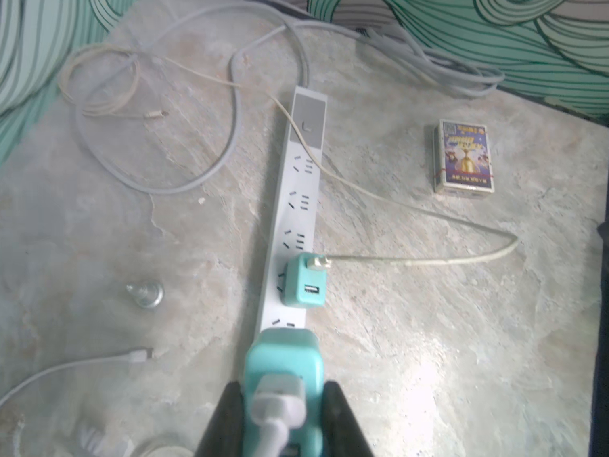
[request] need distance the card box at (463,158) to the teal charger adapter at (284,358)
[A] 20.6 inches
[B] 14.0 inches
[C] 9.6 inches
[reply] [B] 14.0 inches
[request] Seen from the camera, which is farther off, the teal charger adapter at (284,358) or the card box at (463,158)?
[A] the teal charger adapter
[B] the card box
[reply] [B] the card box
[request] How far do you reckon the spot at pixel (519,402) is from the metal knob at (147,292)?
[A] 15.3 inches
[B] 9.6 inches
[C] 38.3 inches
[D] 24.2 inches
[reply] [A] 15.3 inches
[request] Depth to the metal knob at (147,292), please.
[A] 7.1 inches
[B] 10.1 inches
[C] 14.2 inches
[reply] [B] 10.1 inches
